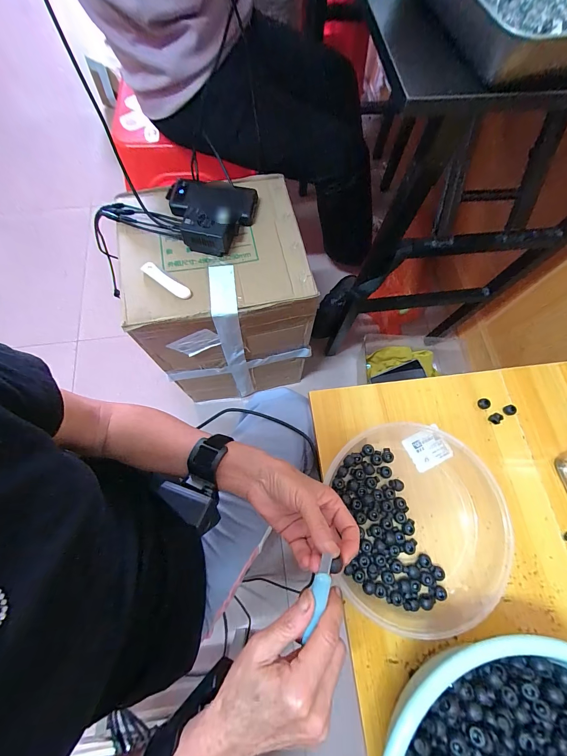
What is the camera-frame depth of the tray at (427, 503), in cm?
38.0
